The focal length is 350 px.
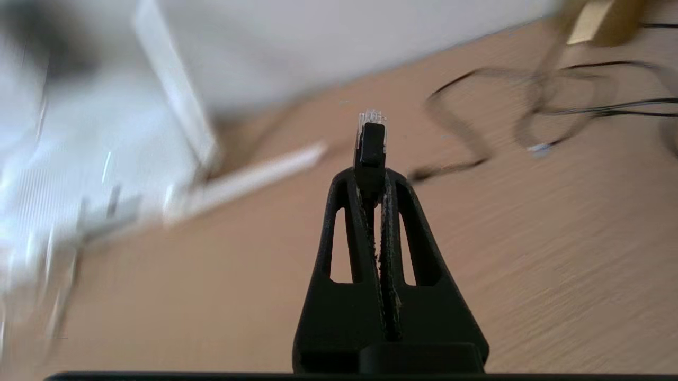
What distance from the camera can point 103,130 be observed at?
40.4 centimetres

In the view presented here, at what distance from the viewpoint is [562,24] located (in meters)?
0.468

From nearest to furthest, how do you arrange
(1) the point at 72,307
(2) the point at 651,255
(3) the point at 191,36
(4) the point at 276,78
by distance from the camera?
(2) the point at 651,255 → (1) the point at 72,307 → (3) the point at 191,36 → (4) the point at 276,78

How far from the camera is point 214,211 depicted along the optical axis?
37.0 centimetres

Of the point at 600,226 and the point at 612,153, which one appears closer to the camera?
the point at 600,226

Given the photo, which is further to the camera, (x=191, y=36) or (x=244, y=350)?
(x=191, y=36)

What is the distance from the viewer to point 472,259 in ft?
0.990

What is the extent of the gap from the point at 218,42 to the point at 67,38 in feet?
0.500

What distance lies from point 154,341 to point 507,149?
0.384 metres

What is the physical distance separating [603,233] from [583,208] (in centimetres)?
2.6

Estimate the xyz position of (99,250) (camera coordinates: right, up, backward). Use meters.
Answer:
(-0.249, -0.055, -0.359)

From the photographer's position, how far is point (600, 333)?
25.6 cm

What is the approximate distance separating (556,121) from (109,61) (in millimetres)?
500

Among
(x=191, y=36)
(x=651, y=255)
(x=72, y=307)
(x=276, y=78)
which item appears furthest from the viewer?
(x=276, y=78)

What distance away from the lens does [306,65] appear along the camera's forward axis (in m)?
0.433

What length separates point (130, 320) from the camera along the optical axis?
310 millimetres

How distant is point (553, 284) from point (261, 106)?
0.375m

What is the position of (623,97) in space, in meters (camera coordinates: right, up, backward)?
(0.316, 0.112, -0.378)

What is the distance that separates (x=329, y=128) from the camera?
41.6 centimetres

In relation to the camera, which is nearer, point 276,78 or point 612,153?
point 612,153

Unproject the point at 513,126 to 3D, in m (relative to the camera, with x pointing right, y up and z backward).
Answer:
(0.192, 0.079, -0.377)

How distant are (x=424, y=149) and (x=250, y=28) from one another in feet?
0.775

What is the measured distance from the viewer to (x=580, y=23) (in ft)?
1.459
